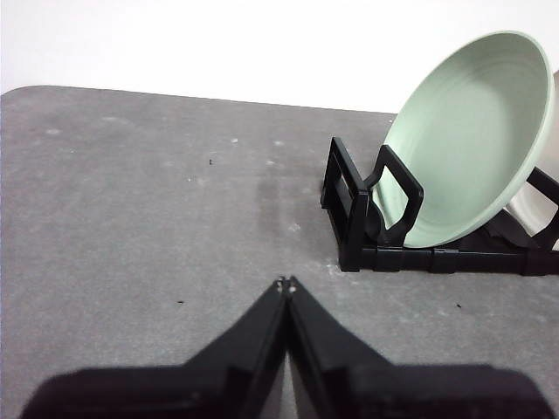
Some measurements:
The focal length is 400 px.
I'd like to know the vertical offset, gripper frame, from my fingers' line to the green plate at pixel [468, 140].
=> up 0.5 centimetres
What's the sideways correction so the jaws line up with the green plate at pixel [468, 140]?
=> right 16.4 centimetres
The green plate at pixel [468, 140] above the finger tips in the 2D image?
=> yes
